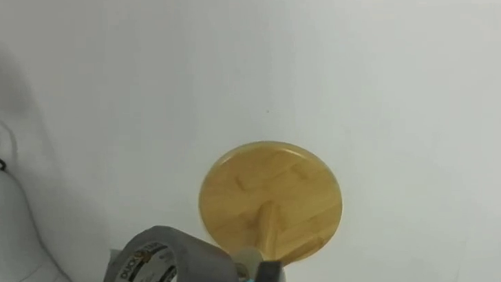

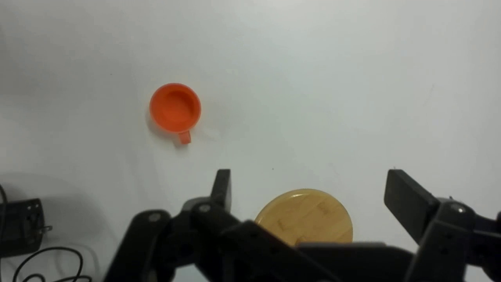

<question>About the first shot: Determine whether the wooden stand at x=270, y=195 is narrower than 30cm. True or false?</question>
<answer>true</answer>
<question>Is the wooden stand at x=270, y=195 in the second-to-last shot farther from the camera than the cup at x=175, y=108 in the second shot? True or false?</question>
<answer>true</answer>
